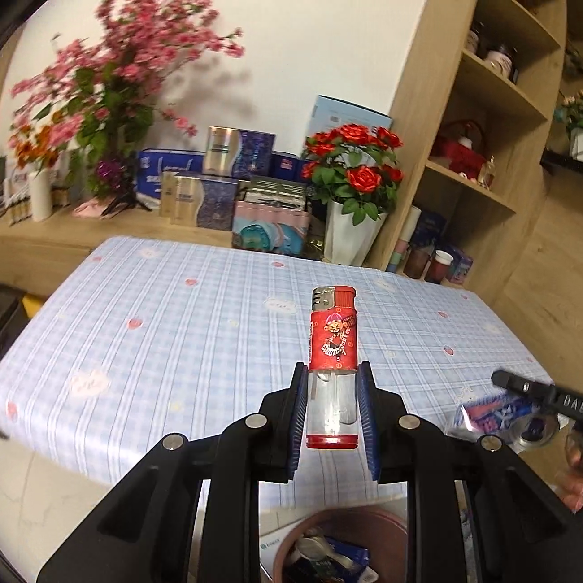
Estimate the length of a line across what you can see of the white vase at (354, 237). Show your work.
Physical size: about 14.1 cm
Endpoints: (326, 231), (373, 241)
Size in the image = sqrt((373 - 326)^2 + (241 - 231)^2) = 48 px
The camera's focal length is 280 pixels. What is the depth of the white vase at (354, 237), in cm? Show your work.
Depth = focal length * physical size / size in the image = 280 * 14.1 / 48 = 82.2 cm
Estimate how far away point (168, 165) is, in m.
0.76
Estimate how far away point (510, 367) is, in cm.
57.4
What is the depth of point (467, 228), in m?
1.01
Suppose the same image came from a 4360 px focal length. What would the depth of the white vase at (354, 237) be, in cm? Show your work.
Depth = focal length * physical size / size in the image = 4360 * 14.1 / 48 = 1280.8 cm
